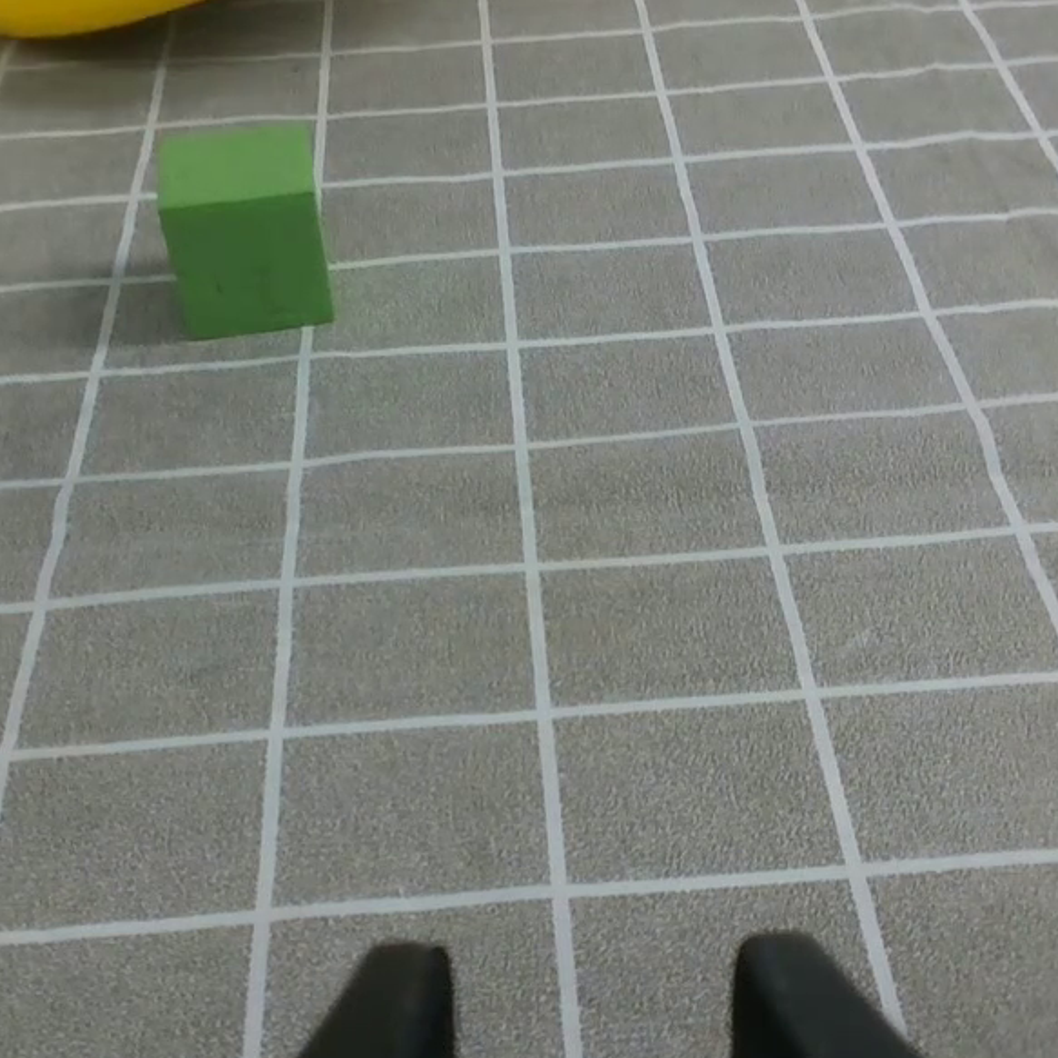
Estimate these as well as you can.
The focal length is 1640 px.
To grasp the small green cube, what opening width is needed?
roughly 3.3 cm

Find the distance between the small green cube and the camera.
roughly 35.3 cm

